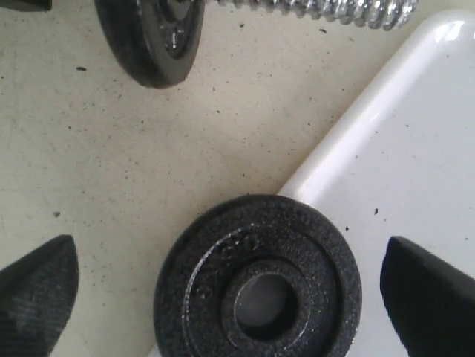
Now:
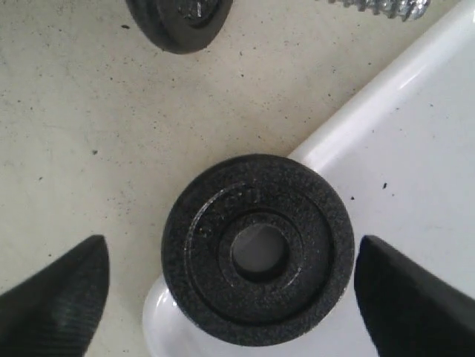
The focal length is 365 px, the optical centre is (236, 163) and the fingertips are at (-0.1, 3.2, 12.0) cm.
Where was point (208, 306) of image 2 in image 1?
out of view
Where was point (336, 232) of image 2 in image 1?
[342, 269]
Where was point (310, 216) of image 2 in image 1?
[312, 255]
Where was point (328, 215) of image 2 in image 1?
[332, 252]
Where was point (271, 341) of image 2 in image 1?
out of view
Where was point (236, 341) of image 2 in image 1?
out of view
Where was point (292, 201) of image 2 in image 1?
[292, 241]
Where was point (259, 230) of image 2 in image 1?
[260, 279]
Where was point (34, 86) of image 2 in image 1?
out of view
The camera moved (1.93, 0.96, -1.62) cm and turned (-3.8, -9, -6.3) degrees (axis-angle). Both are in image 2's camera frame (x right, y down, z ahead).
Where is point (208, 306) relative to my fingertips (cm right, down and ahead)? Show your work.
Same point in image 1: out of view, so can't triangulate
Depth ≈ 16.8 cm
Right of the camera = (x - centre x) × depth / focal length = (208 - 236) × 16.8 / 365 = -1.3 cm
Down from the camera = (y - centre y) × depth / focal length = (306 - 163) × 16.8 / 365 = 6.6 cm
From the fingertips = (right, down, depth) - fingertips = (-1.3, 6.6, 16.8) - (-0.1, 3.2, 12.0) = (-1.2, 3.4, 4.8) cm
Would closing now pinch that exact spot? no
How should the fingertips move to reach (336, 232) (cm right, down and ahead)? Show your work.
Same point in image 1: (342, 269)
Lens distortion: small
Corrected for the turn = (342, 269) rotated by (3.8, 9, 6.3) degrees = (393, 263)
Shift in x = 393 - 336 = 57 px
Pixels from centre = 393 - 236 = 157 px
Depth = (focal length × move right - pixels from centre × move ahead) / shift = (365 × 1.93 - 157 × (-1.62)) / 57 = (704.45 - (-254.34)) / 57 = 958.79 / 57 = 16.8 cm
Right of the camera = (x - centre x) × depth / focal length = (336 - 236) × 16.8 / 365 = 4.6 cm
Down from the camera = (y - centre y) × depth / focal length = (232 - 163) × 16.8 / 365 = 3.2 cm
From the fingertips = (right, down, depth) - fingertips = (4.6, 3.2, 16.8) - (-0.1, 3.2, 12.0) = (4.7, 0.0, 4.8) cm
Would closing now pinch that exact spot? no
